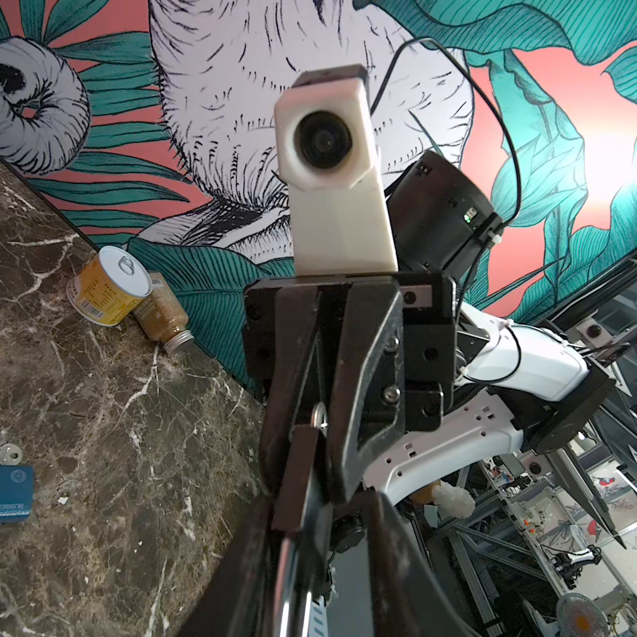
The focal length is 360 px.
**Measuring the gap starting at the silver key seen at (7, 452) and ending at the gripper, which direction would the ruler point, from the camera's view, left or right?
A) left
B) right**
B

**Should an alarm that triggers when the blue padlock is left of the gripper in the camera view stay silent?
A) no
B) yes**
A

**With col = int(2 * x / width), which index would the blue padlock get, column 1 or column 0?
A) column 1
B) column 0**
B

